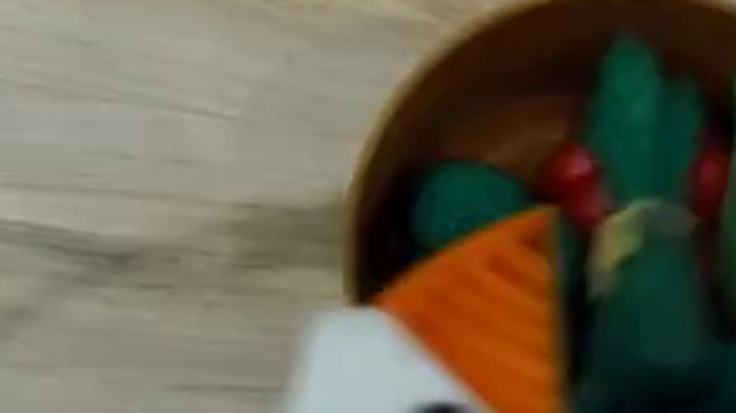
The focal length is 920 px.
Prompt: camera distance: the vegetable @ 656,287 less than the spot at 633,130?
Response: yes

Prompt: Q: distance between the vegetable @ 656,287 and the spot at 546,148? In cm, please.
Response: Best guess: 7.0 cm.

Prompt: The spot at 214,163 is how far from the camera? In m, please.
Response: 0.326 m, roughly.

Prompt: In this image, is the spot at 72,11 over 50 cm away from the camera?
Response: no

